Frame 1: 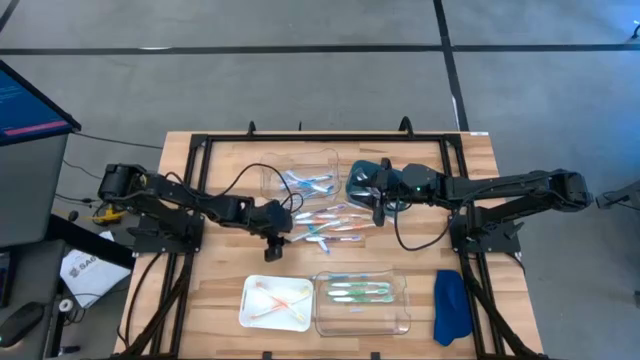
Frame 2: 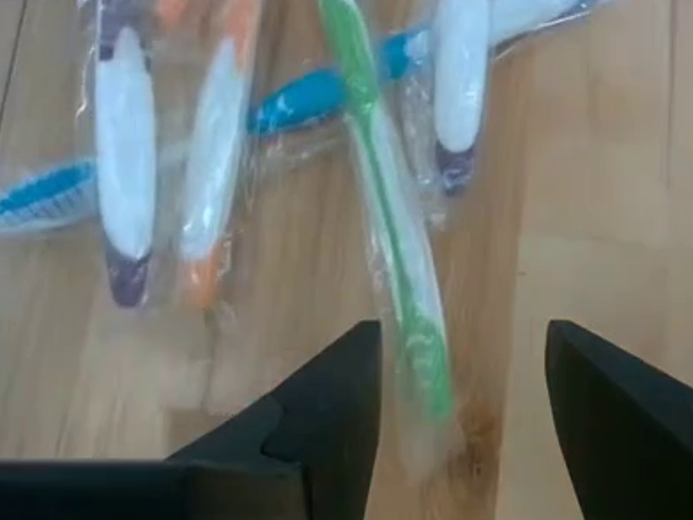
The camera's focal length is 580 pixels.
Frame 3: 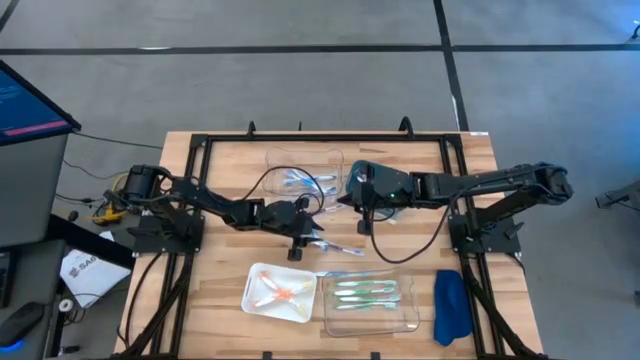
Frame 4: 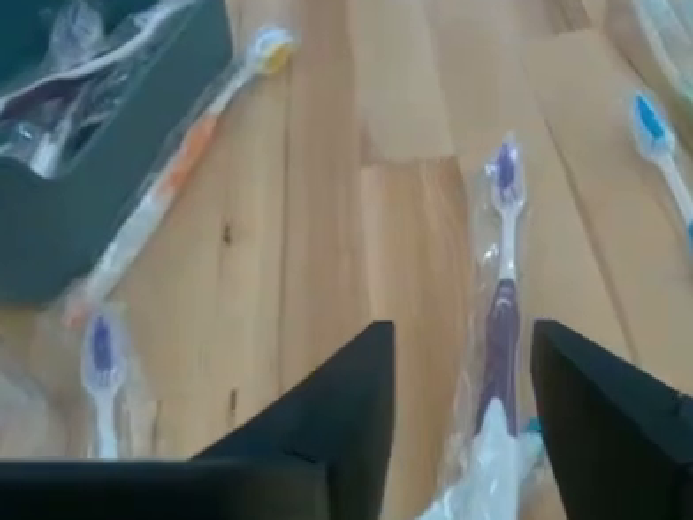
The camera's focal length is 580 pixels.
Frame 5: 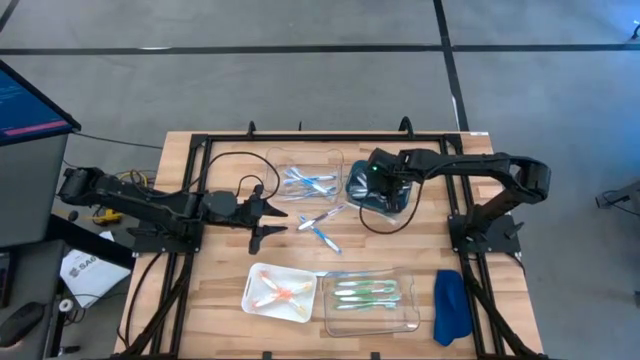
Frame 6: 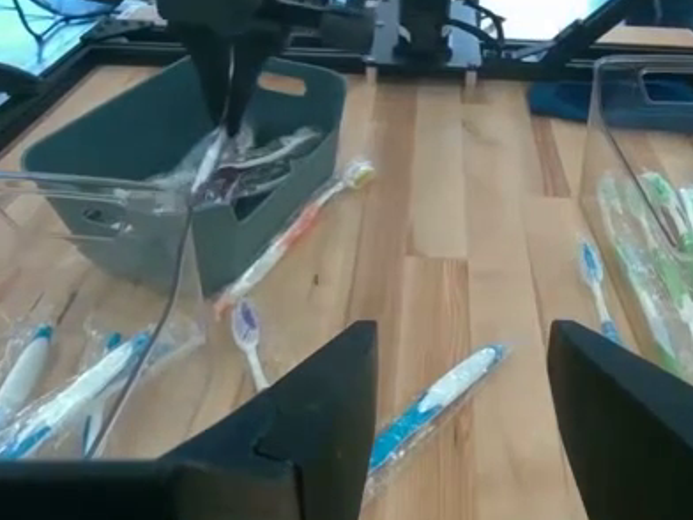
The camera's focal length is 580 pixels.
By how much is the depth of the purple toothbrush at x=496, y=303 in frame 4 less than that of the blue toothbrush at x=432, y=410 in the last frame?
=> 97 millimeters
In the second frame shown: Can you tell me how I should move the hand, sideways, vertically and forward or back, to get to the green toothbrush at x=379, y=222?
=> left: 22 millimeters, up: 8 millimeters, forward: 51 millimeters
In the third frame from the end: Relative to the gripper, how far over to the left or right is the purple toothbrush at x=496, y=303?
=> right: 17 millimeters
